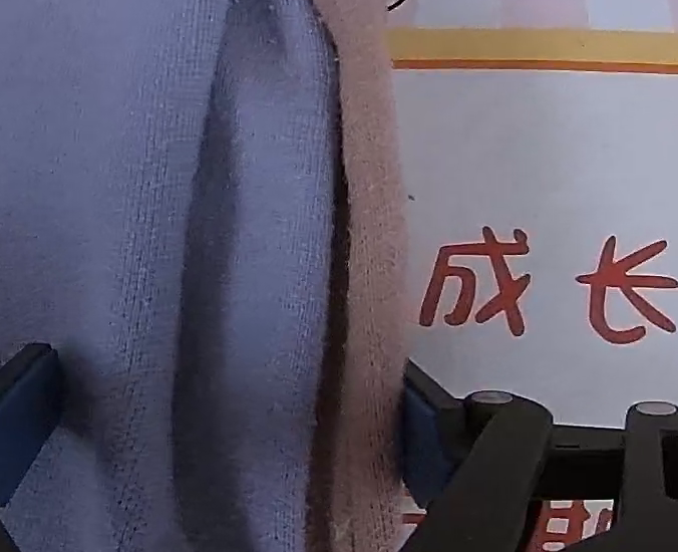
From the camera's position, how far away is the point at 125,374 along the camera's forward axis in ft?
0.38

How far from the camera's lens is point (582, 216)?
7.22 inches

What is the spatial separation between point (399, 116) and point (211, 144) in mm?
88

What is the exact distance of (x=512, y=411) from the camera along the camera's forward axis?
0.10 m

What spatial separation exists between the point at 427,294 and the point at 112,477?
9.6 cm

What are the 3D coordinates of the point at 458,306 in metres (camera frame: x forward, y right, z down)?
(0.183, 0.030, 0.008)

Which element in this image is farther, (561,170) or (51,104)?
(561,170)

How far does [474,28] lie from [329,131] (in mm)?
102

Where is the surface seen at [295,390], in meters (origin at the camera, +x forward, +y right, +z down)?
(0.117, -0.007, 0.018)

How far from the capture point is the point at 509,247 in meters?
0.18

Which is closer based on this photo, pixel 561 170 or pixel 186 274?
pixel 186 274

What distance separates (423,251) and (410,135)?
1.35 inches

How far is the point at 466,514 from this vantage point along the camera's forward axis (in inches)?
2.80

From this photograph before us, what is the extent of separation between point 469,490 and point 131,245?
75 mm

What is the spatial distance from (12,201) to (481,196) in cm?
11.5

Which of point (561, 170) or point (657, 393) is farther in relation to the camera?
point (561, 170)

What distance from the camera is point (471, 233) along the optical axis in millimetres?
189

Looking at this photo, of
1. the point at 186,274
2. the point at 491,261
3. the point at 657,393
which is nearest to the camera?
the point at 186,274

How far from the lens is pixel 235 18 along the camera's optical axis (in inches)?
5.67

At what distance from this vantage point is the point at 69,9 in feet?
0.50

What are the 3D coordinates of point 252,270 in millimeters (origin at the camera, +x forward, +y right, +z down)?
(123, -14, -1)

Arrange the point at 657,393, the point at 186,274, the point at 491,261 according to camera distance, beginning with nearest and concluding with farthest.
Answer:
the point at 186,274 < the point at 657,393 < the point at 491,261

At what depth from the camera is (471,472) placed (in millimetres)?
80
